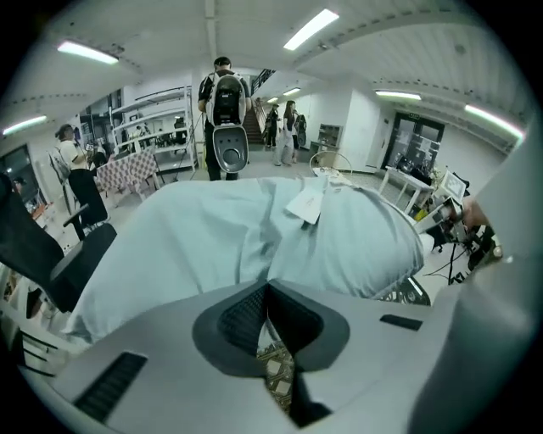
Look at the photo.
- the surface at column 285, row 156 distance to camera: 11 ft
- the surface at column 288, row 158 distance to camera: 11 ft
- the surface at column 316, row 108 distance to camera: 11 ft
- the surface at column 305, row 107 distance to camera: 12 ft
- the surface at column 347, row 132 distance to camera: 9 ft
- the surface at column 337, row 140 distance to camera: 10 ft
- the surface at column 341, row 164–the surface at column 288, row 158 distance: 6 ft
